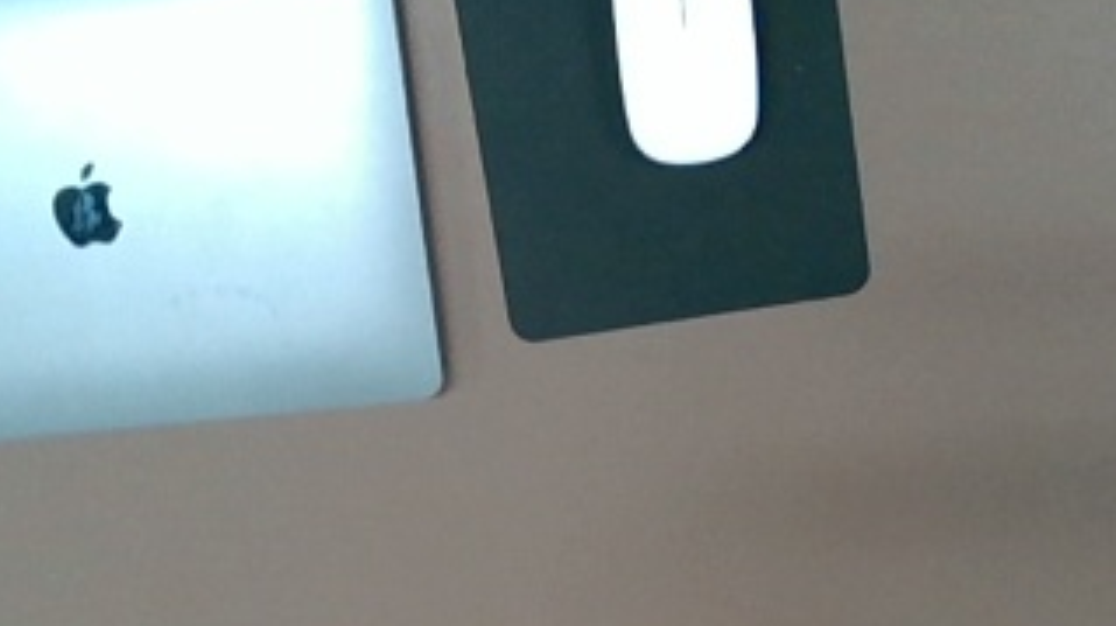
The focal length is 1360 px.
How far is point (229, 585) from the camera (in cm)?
65.5
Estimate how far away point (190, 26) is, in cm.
59.0
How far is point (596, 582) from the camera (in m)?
0.648
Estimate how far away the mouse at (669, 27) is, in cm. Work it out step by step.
Actual size ≈ 5.8 cm
Endpoints: (618, 33), (753, 18)
Apparent size = √((753 − 618)² + (33 − 18)²) = 136 px
Depth = focal length × actual size / apparent size = 1360 × 5.8 / 136 = 58.0 cm
